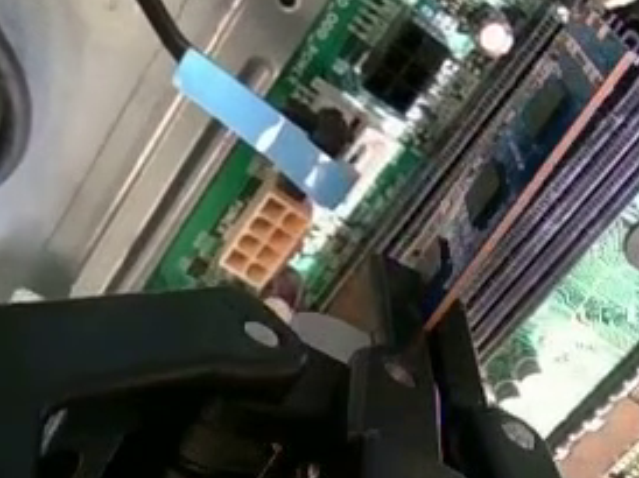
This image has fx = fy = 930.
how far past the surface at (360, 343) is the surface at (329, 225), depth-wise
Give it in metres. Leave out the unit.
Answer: 0.052
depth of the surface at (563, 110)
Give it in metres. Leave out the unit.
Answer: 0.162
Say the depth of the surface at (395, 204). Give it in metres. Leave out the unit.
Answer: 0.181
